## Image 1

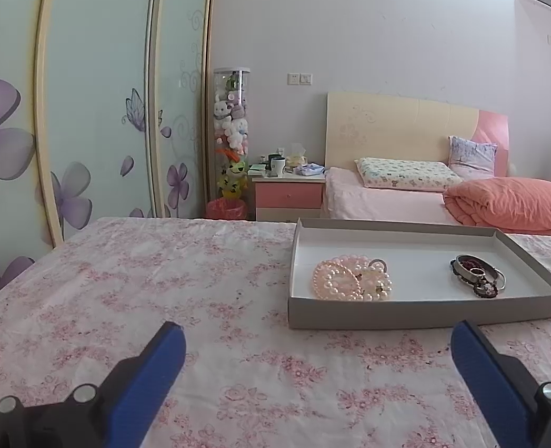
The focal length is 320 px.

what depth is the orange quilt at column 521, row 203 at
About 1.09 m.
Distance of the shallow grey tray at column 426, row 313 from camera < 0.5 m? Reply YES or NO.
YES.
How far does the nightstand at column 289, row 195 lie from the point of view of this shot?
About 2.12 m.
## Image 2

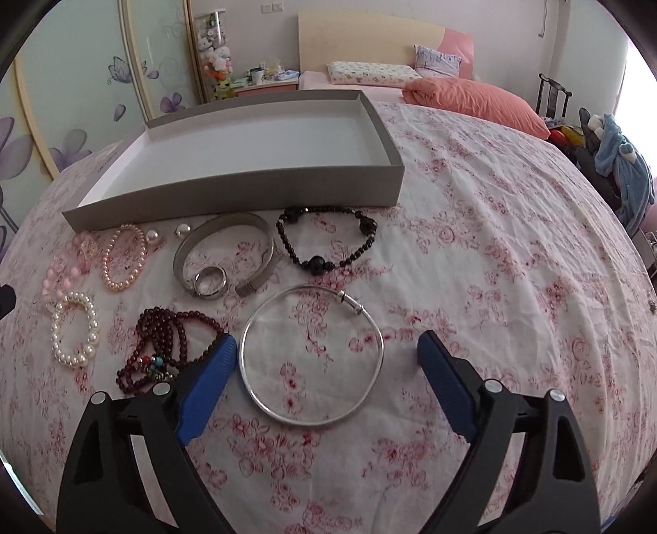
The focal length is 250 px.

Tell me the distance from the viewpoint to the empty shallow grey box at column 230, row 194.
About 0.17 m.
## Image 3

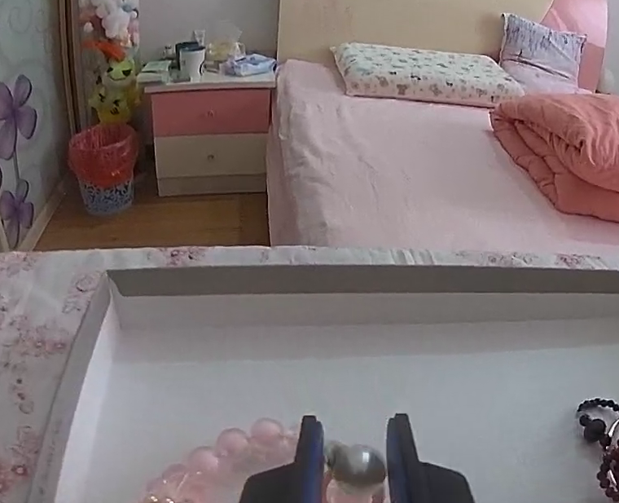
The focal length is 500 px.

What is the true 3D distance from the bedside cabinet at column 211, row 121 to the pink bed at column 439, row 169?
About 0.94 m.
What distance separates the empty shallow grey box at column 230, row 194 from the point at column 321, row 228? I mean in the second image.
About 0.07 m.
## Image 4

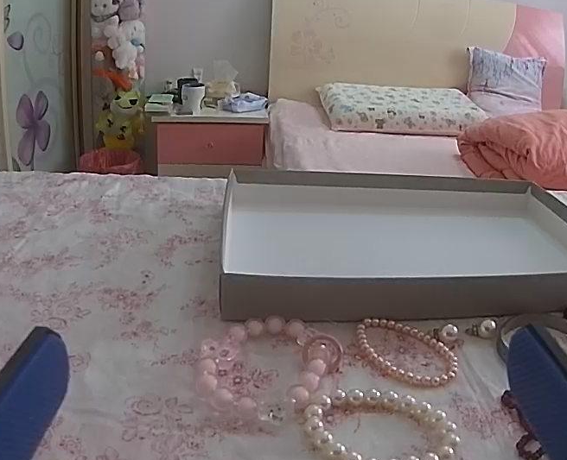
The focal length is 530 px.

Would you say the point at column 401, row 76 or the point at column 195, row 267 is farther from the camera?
The point at column 401, row 76.
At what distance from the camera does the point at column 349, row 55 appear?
About 2.30 m.
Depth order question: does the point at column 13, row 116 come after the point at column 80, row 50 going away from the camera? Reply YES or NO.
NO.
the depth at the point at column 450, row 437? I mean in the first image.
About 0.16 m.
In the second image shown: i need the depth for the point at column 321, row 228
About 0.17 m.
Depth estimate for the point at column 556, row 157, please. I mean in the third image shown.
About 1.13 m.
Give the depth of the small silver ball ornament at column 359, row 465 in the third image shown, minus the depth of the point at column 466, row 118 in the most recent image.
-1.87 m.
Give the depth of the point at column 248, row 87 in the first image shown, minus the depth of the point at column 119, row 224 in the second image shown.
1.98 m.
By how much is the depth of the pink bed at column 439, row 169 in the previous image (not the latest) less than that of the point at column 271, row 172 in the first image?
0.97 m.
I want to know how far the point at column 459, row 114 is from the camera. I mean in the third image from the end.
About 0.34 m.
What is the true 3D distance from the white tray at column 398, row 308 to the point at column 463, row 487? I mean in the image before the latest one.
About 0.16 m.
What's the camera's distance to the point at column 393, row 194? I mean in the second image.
About 0.18 m.
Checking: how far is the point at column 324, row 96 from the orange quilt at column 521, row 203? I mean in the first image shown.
About 1.57 m.
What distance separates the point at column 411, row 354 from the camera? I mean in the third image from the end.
About 0.12 m.
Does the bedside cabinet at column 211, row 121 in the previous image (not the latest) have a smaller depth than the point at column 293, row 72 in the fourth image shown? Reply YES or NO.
YES.
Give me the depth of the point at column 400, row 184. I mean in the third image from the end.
About 0.17 m.
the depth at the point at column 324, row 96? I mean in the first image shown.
About 2.22 m.
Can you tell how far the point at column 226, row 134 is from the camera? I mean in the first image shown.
About 2.14 m.
